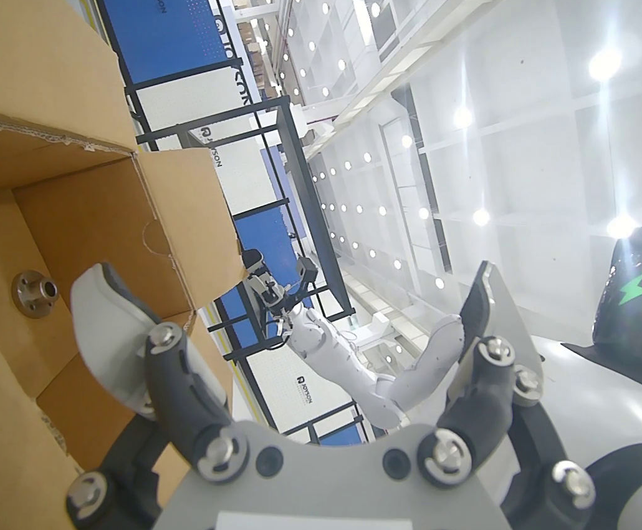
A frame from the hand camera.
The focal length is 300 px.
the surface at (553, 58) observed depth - 3.31 m
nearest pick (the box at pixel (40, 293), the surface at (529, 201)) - the box at pixel (40, 293)
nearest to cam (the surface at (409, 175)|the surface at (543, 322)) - the surface at (543, 322)
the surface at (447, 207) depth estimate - 5.58 m
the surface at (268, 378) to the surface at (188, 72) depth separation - 0.75 m
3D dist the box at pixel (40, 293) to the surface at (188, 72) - 3.01 m
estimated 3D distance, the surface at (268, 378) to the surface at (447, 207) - 4.42 m
